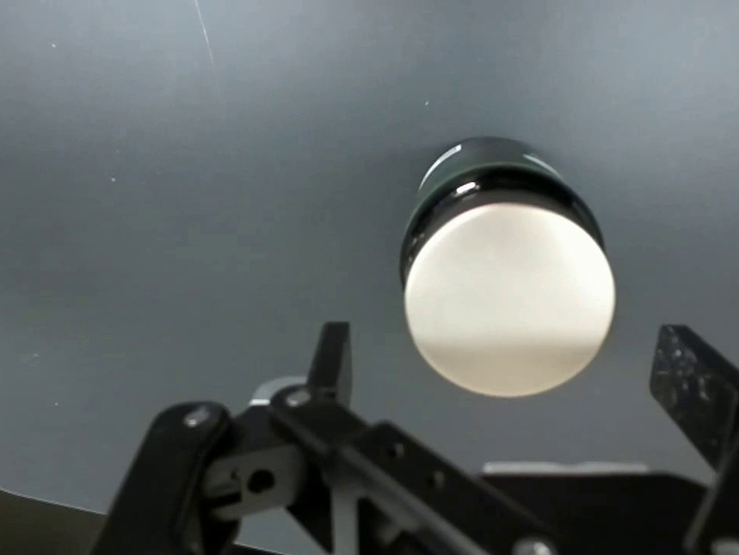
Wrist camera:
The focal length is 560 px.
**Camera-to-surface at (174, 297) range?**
about 0.294 metres

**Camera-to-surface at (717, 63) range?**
about 0.223 metres

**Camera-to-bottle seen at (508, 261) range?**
about 0.141 metres

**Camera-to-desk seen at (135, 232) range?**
about 0.284 metres

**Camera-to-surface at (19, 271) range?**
about 0.301 metres

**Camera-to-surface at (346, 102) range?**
about 0.249 metres

